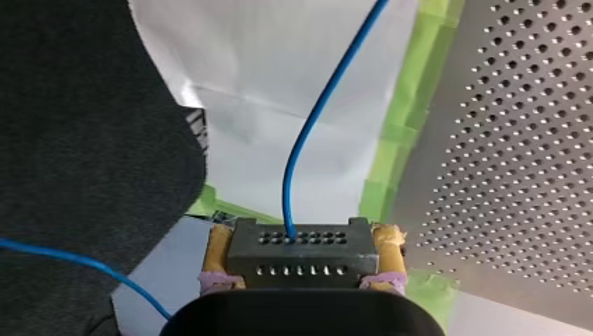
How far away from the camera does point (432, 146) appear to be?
492mm

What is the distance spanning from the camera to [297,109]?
54.1cm

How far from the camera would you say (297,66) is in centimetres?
50.9

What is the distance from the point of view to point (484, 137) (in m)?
0.46

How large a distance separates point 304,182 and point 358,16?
0.24 m

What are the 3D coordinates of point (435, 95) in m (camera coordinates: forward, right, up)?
(0.456, 0.149, 0.091)

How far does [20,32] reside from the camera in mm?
445

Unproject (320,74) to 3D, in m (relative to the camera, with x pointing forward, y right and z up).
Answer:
(0.498, 0.027, 0.124)

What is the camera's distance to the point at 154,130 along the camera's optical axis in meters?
0.58

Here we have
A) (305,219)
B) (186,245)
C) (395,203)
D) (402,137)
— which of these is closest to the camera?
(402,137)

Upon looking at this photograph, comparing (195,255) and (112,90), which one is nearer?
(112,90)

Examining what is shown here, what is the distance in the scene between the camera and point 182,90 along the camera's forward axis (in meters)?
0.61

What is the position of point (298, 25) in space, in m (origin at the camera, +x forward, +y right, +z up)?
(0.480, 0.000, 0.175)

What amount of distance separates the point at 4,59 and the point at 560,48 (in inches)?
21.33

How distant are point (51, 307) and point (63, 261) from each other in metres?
0.05

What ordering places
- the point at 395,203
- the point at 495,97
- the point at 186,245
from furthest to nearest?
1. the point at 186,245
2. the point at 395,203
3. the point at 495,97

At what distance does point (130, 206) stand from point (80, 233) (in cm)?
7.4

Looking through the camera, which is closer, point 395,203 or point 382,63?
point 382,63

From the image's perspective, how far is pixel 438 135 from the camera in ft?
1.58

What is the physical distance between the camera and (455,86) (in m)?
0.44

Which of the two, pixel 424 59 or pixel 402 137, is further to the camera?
pixel 402 137

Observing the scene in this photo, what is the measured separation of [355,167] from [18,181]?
0.38 m

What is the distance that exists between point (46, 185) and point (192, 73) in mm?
240
